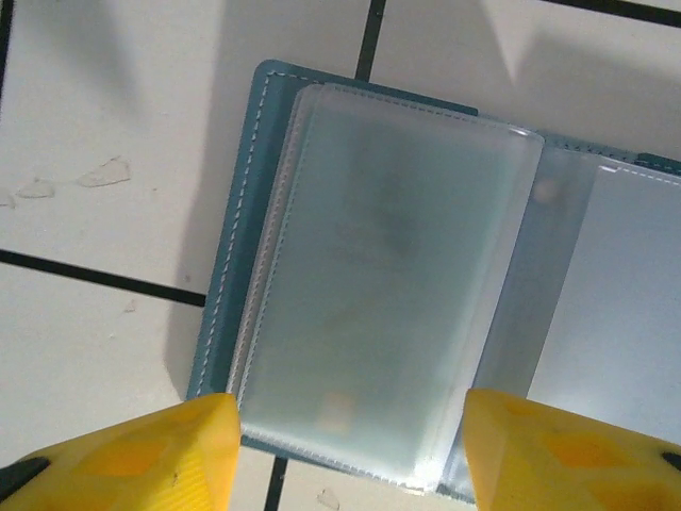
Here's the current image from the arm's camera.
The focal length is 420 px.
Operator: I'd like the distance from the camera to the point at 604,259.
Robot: The depth is 4.4 inches.
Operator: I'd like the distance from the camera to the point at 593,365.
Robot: The depth is 4.5 inches.
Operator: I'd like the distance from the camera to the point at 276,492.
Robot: The depth is 4.9 inches.
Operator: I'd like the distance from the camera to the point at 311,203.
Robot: The depth is 4.3 inches.
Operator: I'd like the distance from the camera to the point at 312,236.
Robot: The depth is 4.3 inches.
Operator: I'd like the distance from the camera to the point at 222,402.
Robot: The depth is 3.4 inches.
